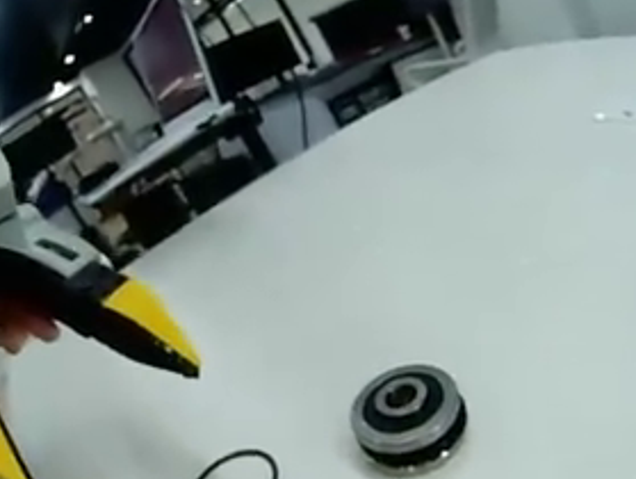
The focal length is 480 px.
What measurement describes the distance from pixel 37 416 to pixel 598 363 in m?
0.375

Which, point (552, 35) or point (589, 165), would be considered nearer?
point (589, 165)

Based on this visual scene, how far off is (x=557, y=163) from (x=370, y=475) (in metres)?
0.299

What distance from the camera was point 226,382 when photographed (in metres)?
0.258

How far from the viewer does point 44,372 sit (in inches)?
15.33

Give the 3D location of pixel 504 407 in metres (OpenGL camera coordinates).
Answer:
(0.075, -0.060, -0.169)

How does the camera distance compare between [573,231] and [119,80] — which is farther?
[119,80]

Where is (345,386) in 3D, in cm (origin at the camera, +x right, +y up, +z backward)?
(1.4, -6.8, -21.7)

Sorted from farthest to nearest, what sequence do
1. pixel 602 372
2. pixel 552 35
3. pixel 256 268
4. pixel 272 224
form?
pixel 552 35
pixel 272 224
pixel 256 268
pixel 602 372

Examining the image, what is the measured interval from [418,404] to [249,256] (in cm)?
28.8

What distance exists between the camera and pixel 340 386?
0.218m

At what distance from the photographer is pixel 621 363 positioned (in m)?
0.162

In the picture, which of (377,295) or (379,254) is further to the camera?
(379,254)

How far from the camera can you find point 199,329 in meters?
0.335

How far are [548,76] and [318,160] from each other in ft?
1.252

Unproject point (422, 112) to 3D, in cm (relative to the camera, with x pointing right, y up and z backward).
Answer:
(15.8, 19.0, -68.9)

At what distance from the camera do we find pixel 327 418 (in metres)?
0.202

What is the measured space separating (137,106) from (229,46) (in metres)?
2.545

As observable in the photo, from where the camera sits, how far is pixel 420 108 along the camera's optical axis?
72.6 centimetres

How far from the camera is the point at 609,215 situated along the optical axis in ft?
0.850

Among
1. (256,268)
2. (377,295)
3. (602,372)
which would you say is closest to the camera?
(602,372)

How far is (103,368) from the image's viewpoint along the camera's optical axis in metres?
0.343

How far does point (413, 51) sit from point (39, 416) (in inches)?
84.72
